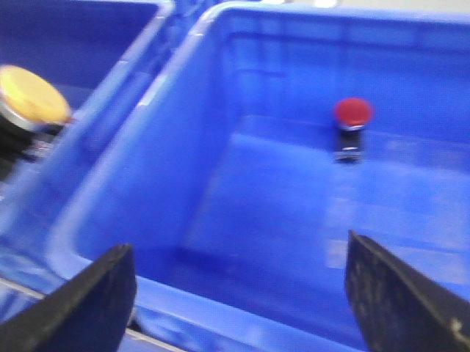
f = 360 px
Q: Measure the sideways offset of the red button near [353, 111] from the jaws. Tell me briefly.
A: 4.9 in right.
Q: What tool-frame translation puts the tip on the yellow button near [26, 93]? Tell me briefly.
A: I'd say 4.6 in left, 1.5 in up and 4.0 in forward.
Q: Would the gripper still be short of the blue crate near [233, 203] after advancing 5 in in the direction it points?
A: Yep
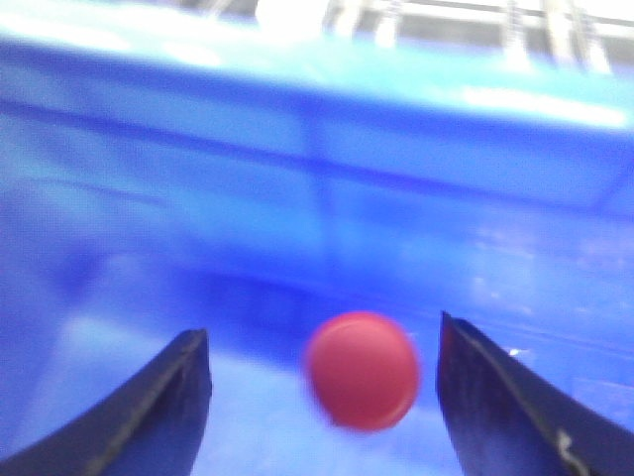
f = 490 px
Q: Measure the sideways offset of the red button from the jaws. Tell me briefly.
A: 0.5 in right.
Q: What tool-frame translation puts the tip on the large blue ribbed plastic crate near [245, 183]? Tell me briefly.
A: I'd say 1.1 in left, 1.0 in up and 2.6 in forward.
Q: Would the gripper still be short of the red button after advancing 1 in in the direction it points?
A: Yep
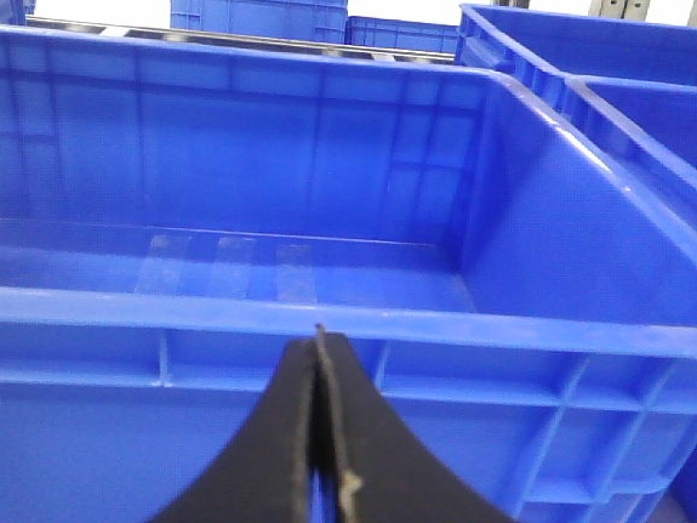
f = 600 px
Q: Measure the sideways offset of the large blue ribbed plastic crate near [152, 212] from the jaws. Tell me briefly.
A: 5.4 in left.
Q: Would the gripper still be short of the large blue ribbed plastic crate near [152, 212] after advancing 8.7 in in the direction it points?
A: Yep
